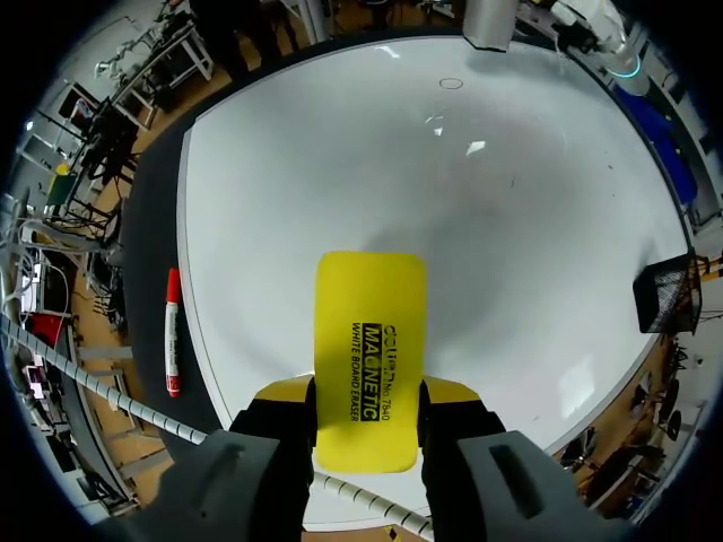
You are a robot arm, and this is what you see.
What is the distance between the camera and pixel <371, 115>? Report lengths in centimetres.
20.7 cm.

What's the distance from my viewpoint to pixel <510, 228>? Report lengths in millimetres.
175 mm.

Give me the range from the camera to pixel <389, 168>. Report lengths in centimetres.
19.4 cm.

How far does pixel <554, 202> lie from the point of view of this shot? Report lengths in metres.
0.174 m.

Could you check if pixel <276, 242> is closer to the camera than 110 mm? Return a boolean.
False

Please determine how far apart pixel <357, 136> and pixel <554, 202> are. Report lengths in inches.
8.1 in.

